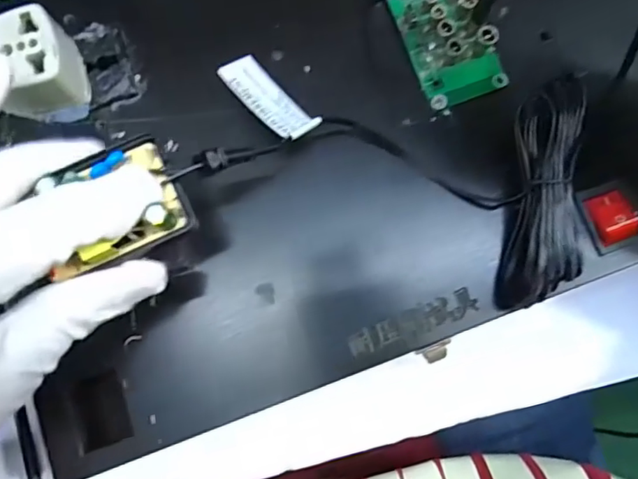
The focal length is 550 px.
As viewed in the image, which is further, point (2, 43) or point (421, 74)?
point (421, 74)

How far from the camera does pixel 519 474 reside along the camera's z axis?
26.5 centimetres

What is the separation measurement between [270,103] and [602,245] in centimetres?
16.5

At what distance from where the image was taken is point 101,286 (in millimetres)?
194

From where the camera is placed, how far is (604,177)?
295 millimetres

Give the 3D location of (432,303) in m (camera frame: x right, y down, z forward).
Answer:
(0.052, 0.029, 0.255)

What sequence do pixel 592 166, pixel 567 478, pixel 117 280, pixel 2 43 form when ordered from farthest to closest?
pixel 592 166 → pixel 567 478 → pixel 2 43 → pixel 117 280

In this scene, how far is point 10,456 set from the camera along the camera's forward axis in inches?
11.45

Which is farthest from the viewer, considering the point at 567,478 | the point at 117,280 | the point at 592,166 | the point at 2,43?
the point at 592,166

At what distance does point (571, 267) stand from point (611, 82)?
4.53 inches

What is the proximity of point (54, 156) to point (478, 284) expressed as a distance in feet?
0.597

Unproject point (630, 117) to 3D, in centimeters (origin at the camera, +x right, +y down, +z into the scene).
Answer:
(16.1, -6.3, 27.8)

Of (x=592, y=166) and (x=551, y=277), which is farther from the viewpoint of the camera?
(x=592, y=166)

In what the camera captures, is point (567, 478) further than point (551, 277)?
Yes

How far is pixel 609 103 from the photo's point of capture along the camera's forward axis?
0.284 m

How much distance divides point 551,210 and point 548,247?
0.016 metres

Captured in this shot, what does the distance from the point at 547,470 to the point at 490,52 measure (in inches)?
7.96

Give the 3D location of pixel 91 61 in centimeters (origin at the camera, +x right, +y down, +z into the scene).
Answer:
(-10.7, -8.4, 26.1)

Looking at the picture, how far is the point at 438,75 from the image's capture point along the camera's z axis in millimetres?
264

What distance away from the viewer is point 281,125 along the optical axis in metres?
0.230

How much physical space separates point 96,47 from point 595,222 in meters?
0.249

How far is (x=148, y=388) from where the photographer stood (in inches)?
9.70

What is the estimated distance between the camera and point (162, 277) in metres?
0.206
